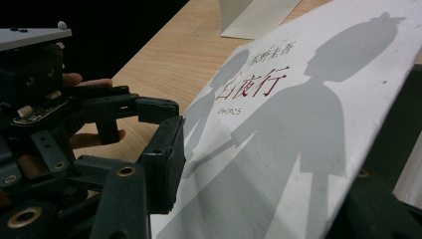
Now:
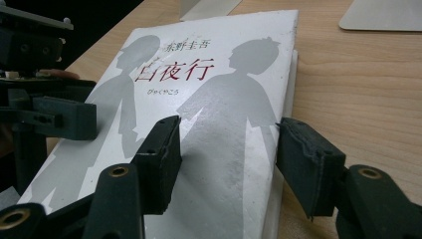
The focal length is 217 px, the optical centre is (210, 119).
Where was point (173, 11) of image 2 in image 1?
[210, 25]
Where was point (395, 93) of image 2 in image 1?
out of view
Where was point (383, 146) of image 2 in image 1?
out of view
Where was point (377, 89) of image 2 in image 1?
out of view
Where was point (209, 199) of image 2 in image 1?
out of view
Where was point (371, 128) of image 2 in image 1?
out of view
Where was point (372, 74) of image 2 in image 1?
out of view
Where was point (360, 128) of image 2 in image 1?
out of view
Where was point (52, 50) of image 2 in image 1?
moved
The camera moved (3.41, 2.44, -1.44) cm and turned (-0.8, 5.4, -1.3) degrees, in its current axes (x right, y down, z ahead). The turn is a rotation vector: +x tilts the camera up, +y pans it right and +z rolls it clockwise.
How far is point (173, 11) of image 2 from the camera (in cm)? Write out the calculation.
Same point in image 1: (210, 25)
Lens distortion: small
With the camera's turn undone = (210, 25) rotated by (0.8, -5.4, 1.3) degrees = (192, 21)
Parallax in x = 192 - 173 = 19 px
Pixels from centre = 192 - 210 = -18 px
Depth = (focal length * move right - pixels from centre * move ahead) / parallax = (217 * 3.41 - (-18) * (-1.44)) / 19 = (739.97 - 25.92) / 19 = 714.05 / 19 = 37.6 cm
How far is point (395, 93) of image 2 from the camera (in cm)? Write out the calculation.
Same point in image 1: out of view, so can't triangulate
Depth ≈ 12.8 cm
